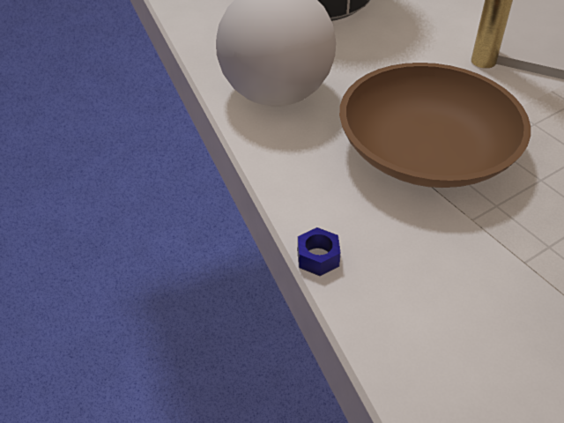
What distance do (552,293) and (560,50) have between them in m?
0.164

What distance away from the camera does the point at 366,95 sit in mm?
330

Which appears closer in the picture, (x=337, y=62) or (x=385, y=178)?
(x=385, y=178)

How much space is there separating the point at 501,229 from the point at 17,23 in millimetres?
1560

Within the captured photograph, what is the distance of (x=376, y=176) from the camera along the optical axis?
12.26 inches

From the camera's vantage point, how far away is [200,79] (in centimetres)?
36.2

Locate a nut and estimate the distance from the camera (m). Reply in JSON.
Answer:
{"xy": [321, 242], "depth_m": 0.279}

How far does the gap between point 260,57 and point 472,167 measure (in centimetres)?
10.5

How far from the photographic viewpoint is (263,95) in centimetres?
32.2

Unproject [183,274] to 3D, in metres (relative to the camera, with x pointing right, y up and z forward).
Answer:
(-0.154, -0.098, 1.098)

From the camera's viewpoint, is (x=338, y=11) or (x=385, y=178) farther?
(x=338, y=11)

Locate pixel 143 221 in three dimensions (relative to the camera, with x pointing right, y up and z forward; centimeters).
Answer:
(-23.2, -1.7, 117.7)

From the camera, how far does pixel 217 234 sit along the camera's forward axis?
1157 millimetres

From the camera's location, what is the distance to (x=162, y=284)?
3.556 ft

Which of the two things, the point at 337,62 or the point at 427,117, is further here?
the point at 337,62

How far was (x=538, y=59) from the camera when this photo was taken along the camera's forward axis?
1.202 ft

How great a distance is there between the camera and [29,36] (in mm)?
1574

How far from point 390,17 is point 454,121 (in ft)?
0.341
